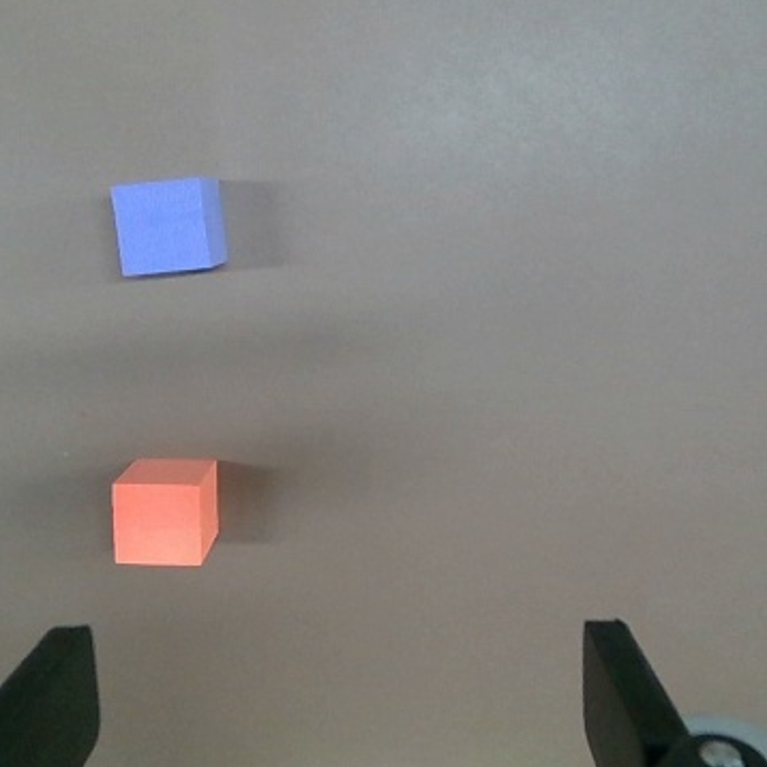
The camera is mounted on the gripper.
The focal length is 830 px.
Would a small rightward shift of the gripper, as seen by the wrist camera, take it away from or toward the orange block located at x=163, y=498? away from
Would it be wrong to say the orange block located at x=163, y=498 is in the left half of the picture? no
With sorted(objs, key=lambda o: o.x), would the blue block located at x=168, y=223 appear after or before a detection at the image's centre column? before
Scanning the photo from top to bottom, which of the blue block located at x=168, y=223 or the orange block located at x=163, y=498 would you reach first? the blue block
